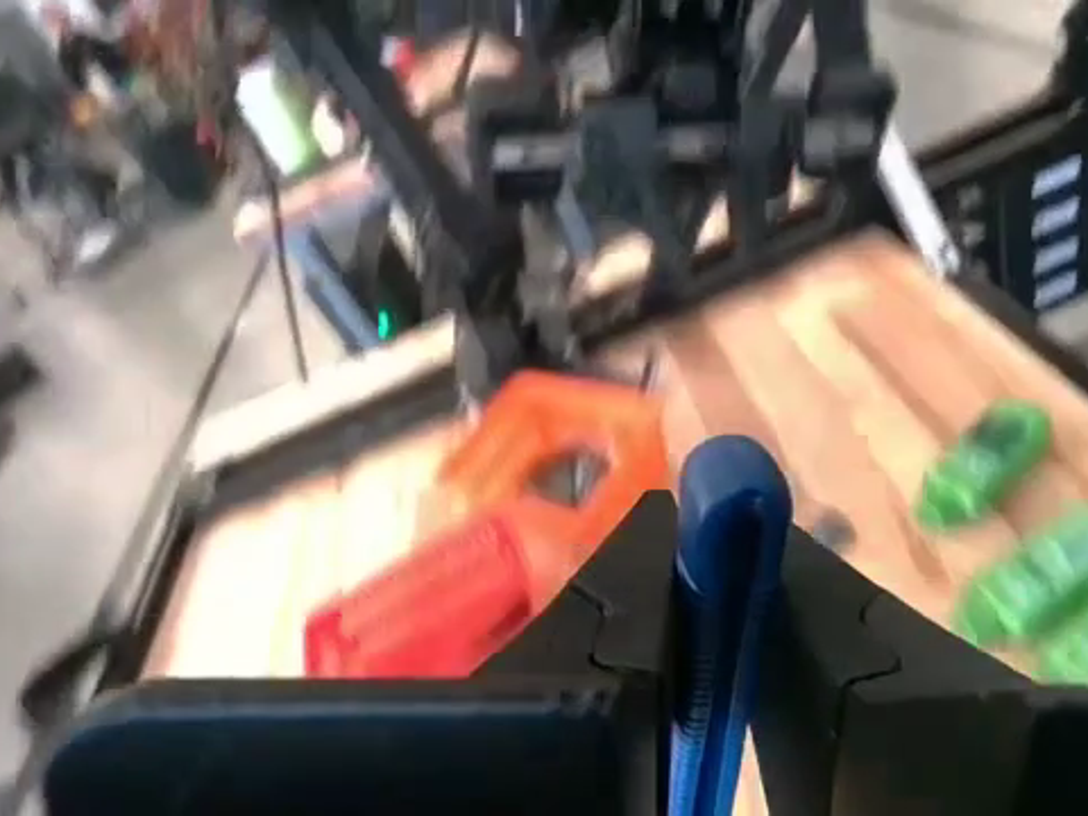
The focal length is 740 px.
Tell me how wide the green bottle at column 1003, row 445 is.
Answer:
4.4 cm
Need the green bottle at column 1003, row 445's length.
Answer:
10.8 cm
Which is closer to the camera if you compare the blue handle at column 735, row 506 and the green bottle at column 1003, row 445?
Answer:
the blue handle
